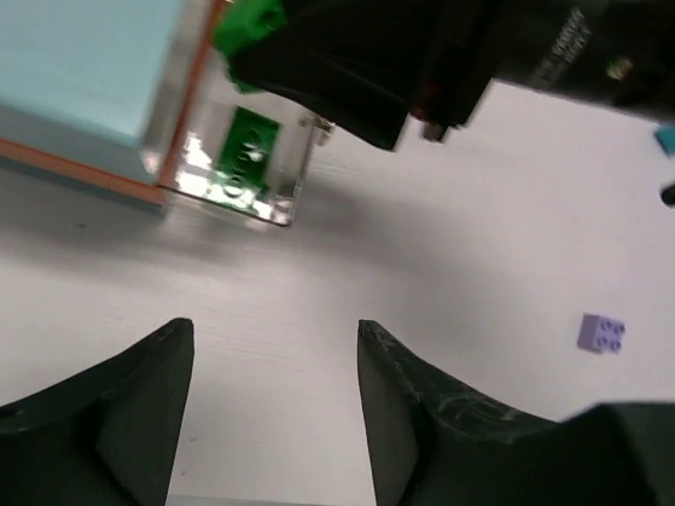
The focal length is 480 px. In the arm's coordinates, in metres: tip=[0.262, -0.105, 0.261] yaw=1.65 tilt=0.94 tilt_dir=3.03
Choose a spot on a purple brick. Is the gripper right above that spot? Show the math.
Purple brick: at (601, 335)
Where the gripper would land: (207, 304)
Gap right in the picture ≈ 0.373 m
Gap up in the picture ≈ -0.029 m
Picture right, in the arm's axes = (cos(yaw), sin(yaw)) = (cos(1.65), sin(1.65)) = (-0.079, 0.997)
Picture up, in the arm's axes = (-sin(yaw), cos(yaw)) = (-0.997, -0.079)
Move = gap right * picture right + gap up * picture up = 0.373 * (-0.079, 0.997) + (-0.029) * (-0.997, -0.079) = (-0.001, 0.374) m
Goal = tip + move = (0.262, -0.105) + (-0.001, 0.374) = (0.261, 0.269) m
Distance to move = sqrt((-0.001)^2 + 0.374^2) = 0.374 m
Lined up (within 0.02 m)? 0.374 >= 0.02, so no
